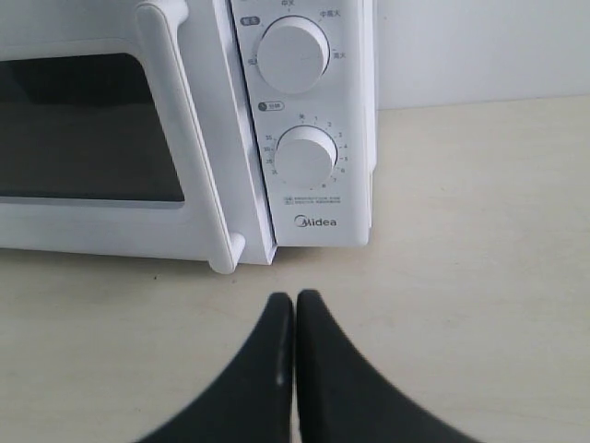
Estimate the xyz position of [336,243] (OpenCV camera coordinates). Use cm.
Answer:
(3.7, 3.3, 38.6)

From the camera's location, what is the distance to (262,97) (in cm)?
32.9

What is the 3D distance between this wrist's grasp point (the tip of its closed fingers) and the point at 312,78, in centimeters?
21.6

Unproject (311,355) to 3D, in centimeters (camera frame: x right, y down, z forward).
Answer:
(0.3, 2.9, 8.6)

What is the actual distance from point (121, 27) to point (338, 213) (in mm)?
204

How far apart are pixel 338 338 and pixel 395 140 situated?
526 millimetres

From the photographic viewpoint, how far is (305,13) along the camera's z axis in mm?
290

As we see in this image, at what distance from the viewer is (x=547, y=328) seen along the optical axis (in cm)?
31.0

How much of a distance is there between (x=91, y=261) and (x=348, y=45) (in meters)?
0.33

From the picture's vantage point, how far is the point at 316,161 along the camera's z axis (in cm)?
33.4

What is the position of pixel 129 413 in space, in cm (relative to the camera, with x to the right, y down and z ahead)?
(-10.8, 13.8, 30.3)

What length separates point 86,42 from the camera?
295 mm

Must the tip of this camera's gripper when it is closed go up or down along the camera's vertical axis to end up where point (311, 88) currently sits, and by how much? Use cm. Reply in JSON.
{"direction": "up", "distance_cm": 11.4}

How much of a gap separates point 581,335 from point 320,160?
209 mm

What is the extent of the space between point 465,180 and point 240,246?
26.0 centimetres

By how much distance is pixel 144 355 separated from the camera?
0.34m

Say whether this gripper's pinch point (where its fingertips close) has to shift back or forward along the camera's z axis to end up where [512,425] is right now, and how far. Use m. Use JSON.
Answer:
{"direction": "forward", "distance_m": 0.139}

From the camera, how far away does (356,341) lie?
1.056ft

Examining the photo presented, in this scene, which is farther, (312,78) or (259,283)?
(259,283)

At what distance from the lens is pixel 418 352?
0.31 m

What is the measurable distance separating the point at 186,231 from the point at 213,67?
0.14 metres

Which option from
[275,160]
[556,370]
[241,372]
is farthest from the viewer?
[275,160]

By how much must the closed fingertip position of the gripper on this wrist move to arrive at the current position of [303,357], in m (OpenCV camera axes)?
(0.000, -0.003, -0.028)

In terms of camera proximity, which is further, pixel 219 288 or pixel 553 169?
pixel 553 169

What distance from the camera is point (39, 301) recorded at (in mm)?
414

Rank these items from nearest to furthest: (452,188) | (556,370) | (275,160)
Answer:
1. (556,370)
2. (275,160)
3. (452,188)

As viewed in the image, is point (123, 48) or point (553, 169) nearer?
point (123, 48)
